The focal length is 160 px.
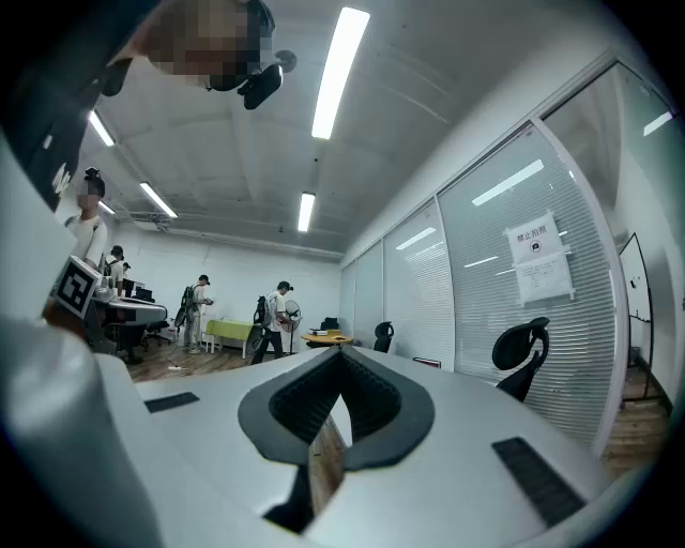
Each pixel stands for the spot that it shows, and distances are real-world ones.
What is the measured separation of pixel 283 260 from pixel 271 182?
1.97m

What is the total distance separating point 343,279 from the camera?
416.4cm

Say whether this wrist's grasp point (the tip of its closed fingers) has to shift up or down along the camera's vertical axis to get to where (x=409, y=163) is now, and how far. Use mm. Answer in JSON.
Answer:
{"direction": "up", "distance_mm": 1457}

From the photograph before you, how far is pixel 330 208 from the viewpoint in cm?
373.7

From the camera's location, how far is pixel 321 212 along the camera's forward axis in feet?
12.80

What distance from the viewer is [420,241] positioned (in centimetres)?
162.4

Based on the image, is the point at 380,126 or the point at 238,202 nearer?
the point at 380,126

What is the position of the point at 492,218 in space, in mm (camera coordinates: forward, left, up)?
(873, -1037, 342)

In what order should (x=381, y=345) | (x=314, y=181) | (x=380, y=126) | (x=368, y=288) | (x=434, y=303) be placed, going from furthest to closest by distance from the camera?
(x=314, y=181) → (x=368, y=288) → (x=380, y=126) → (x=381, y=345) → (x=434, y=303)

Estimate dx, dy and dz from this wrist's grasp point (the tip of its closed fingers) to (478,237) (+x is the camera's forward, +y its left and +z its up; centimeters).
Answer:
(87.5, -99.5, 27.9)

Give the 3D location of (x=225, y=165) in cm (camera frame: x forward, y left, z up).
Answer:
(244.7, 231.6, 200.6)

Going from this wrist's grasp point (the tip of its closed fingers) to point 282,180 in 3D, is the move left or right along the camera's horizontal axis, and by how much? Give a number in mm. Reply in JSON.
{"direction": "left", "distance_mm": 1253}

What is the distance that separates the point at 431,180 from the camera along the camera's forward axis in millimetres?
1478

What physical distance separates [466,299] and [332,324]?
3.45 meters

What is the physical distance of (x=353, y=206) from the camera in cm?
356.9

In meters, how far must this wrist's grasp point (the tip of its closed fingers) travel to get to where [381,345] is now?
1.62

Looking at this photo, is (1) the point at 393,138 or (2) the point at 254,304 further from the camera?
(2) the point at 254,304

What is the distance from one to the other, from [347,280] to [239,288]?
106.96 inches

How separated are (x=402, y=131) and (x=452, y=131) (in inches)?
34.28

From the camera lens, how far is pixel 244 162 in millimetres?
2434

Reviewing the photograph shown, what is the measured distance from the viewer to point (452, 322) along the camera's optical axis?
110.3 centimetres

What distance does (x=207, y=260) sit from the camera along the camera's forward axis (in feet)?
11.64

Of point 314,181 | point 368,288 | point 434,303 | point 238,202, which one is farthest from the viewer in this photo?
point 238,202

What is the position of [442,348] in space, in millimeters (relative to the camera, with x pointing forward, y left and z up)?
(1145, -814, -665)

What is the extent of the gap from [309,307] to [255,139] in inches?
148.07

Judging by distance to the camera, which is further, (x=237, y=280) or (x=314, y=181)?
(x=237, y=280)

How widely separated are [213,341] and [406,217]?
14.140 feet
